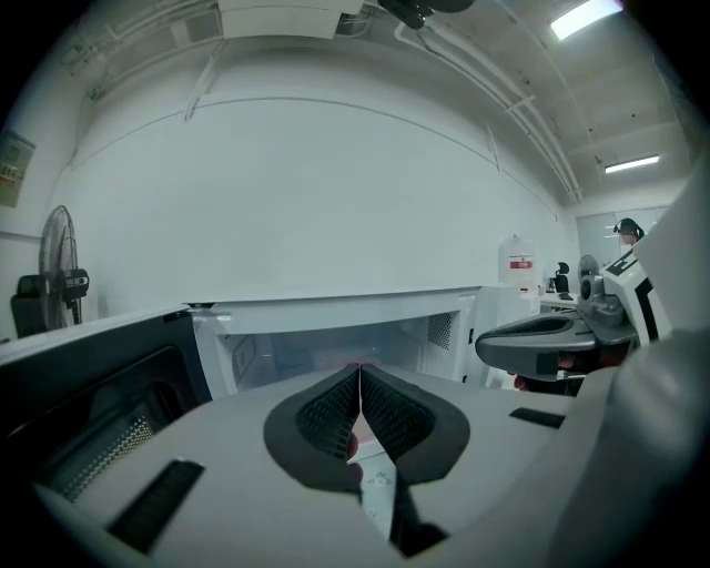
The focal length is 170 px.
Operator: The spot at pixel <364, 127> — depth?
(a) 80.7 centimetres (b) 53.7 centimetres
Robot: (a) 80.7 centimetres
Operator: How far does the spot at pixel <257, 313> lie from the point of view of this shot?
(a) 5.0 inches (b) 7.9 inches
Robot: (a) 5.0 inches
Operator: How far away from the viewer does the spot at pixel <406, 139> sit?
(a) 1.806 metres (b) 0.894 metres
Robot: (b) 0.894 metres
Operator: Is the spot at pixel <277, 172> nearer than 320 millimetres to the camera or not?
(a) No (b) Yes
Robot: (a) No
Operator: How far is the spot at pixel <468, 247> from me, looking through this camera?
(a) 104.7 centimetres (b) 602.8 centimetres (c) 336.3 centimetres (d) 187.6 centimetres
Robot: (a) 104.7 centimetres
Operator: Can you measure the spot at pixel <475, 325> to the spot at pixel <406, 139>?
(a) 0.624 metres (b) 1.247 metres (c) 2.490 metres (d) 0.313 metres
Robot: (b) 1.247 metres
